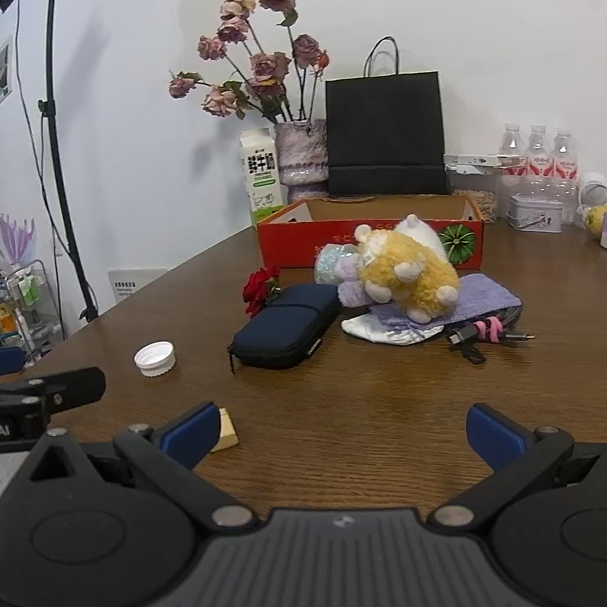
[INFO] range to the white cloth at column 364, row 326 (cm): 35.6
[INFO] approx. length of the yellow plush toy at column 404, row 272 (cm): 9.4
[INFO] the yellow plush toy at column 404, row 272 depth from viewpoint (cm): 29.0
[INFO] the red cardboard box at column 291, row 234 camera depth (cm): 53.5
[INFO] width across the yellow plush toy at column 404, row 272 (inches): 2.2
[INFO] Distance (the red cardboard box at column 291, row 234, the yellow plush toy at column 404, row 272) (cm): 28.7
